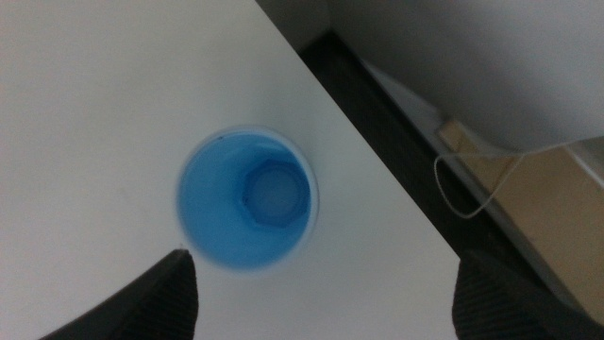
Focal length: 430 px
The bright blue cup at 247,200 is positioned to the gripper's left.
The bright blue cup at 247,200 lies ahead of the gripper tips, along the gripper axis, by 6 inches.
